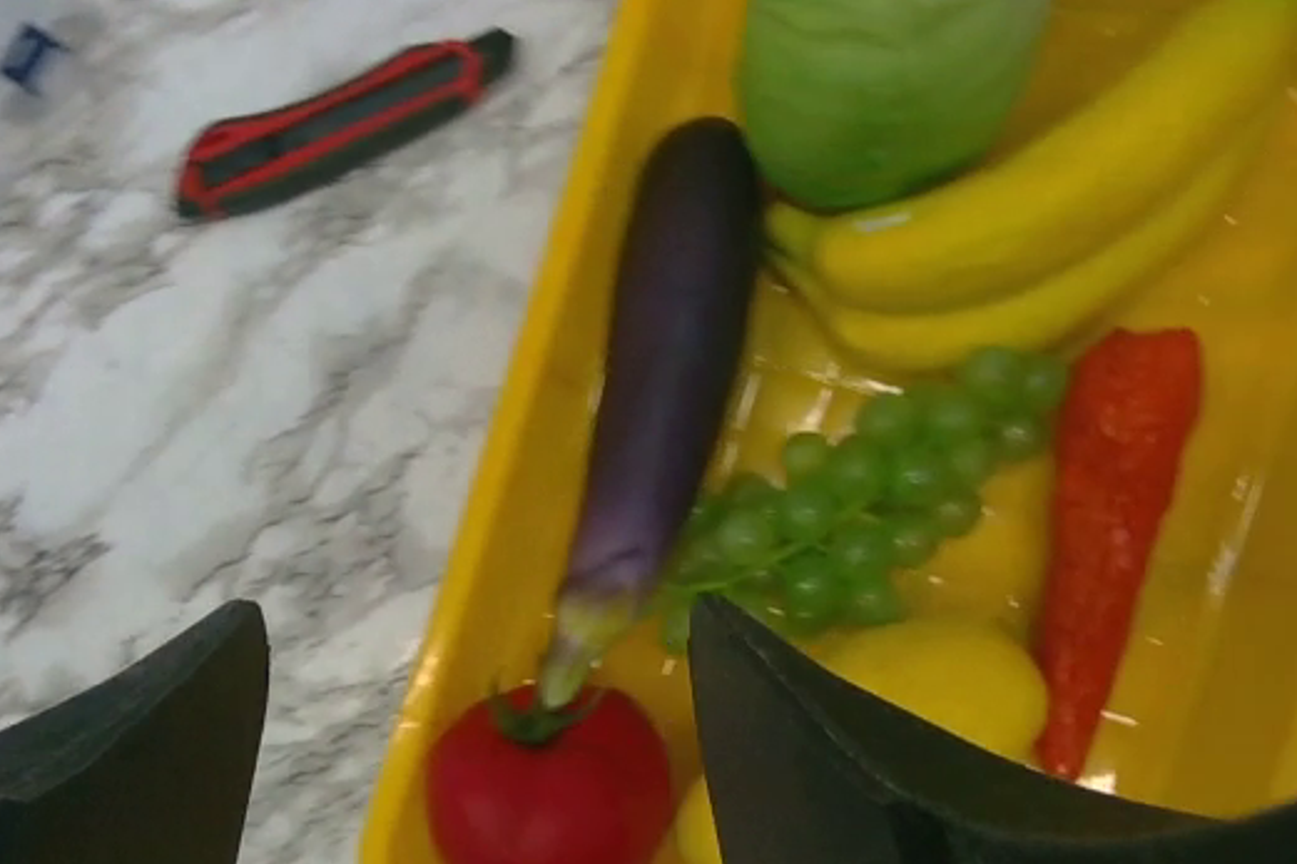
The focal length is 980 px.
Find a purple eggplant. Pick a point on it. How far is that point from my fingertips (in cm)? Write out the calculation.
Where the fingertips would meet: pixel (474, 620), depth ≈ 14.9 cm
Purple eggplant: pixel (693, 242), depth ≈ 32.0 cm
Forward = object depth - fingertip depth = 32.0 - 14.9 = 17.1 cm
Right of the fingertips ≈ 6.5 cm
Down from the fingertips ≈ -10.1 cm
Distance = √(forward² + right² + down²) = √(17.1² + 6.5² + (-10.1)²) = 20.9 cm
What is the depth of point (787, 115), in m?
0.285
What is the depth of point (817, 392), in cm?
34.6
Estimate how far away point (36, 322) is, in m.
0.457
